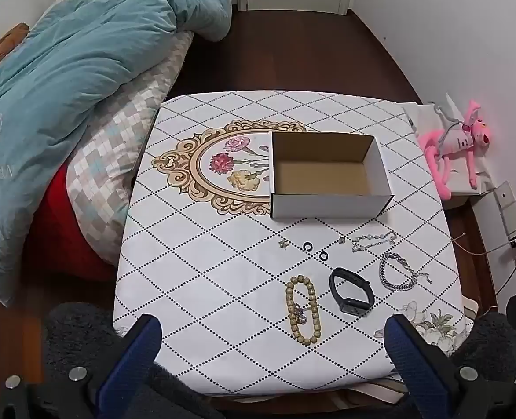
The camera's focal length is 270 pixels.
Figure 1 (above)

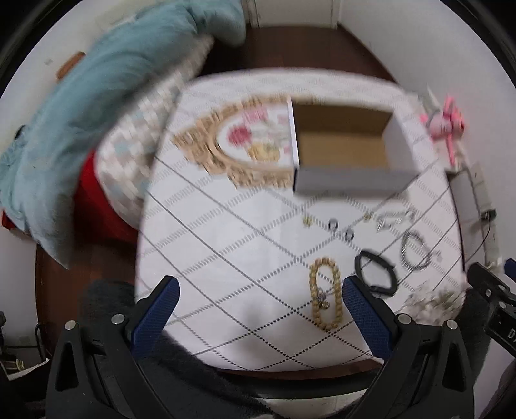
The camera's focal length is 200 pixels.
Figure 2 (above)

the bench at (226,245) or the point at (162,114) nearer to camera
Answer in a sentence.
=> Looking at the bench at (226,245) and the point at (162,114), the camera sits closer to the bench at (226,245).
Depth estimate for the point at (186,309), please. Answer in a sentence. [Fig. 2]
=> Along the camera's viewing axis, the point at (186,309) is 24.0 centimeters out.
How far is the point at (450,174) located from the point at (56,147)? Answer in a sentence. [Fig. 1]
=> Going straight from the point at (450,174) to the point at (56,147) covers 110.6 centimeters.
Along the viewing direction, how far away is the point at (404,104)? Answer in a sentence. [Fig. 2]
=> The camera sees the point at (404,104) at a depth of 30.8 centimeters.
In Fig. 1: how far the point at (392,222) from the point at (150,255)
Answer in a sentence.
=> In the real scene, the point at (392,222) and the point at (150,255) are separated by 39.7 centimeters, point to point.
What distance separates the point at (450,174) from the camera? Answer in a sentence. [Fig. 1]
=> The distance between the lens and the point at (450,174) is 76.7 centimeters.
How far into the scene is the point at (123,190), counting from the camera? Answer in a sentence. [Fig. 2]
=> In camera coordinates, the point at (123,190) has a depth of 31.0 centimeters.
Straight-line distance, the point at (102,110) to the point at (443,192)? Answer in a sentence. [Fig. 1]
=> Measured in 3D, the distance from the point at (102,110) to the point at (443,192) is 93.7 centimeters.
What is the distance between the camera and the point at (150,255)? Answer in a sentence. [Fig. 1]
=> The point at (150,255) has a depth from the camera of 39.4 centimeters.
